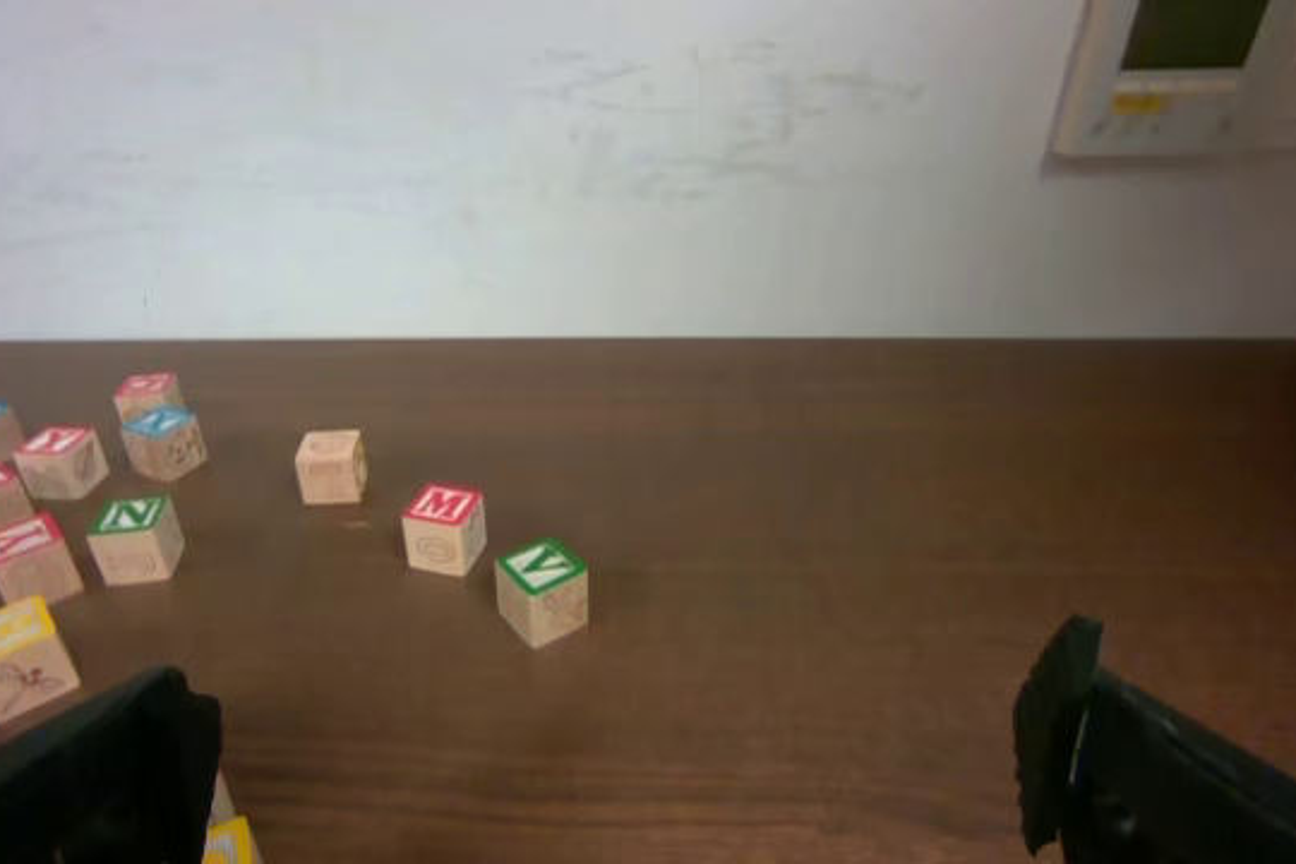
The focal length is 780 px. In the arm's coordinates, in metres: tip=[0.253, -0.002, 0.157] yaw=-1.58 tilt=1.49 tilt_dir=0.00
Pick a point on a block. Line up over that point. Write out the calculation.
Block: at (20, 670)
Going straight down, the gripper lands: below the picture
Gap right in the picture ≈ -0.223 m
Gap up in the picture ≈ 0.150 m
Picture right, in the arm's axes = (cos(yaw), sin(yaw)) = (cos(-1.58), sin(-1.58)) = (-0.009, -1.000)
Picture up, in the arm's axes = (-sin(yaw), cos(yaw)) = (1.000, -0.009)
Move = gap right × picture right + gap up × picture up = -0.223 × (-0.009, -1.000) + 0.150 × (1.000, -0.009) = (0.152, 0.222) m
New position = tip + move = (0.253, -0.002) + (0.152, 0.222) = (0.405, 0.220) m
Length of the move = √(0.152² + 0.222²) = 0.269 m
Lined up to begin with (within 0.02 m)? 0.269 ≥ 0.02, so no
